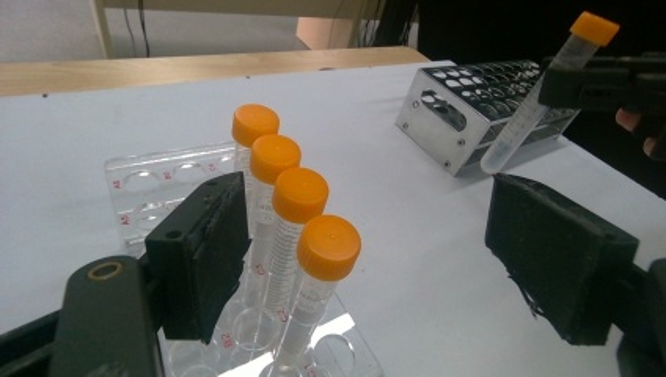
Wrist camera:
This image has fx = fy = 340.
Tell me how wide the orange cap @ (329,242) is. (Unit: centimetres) 1.9 centimetres
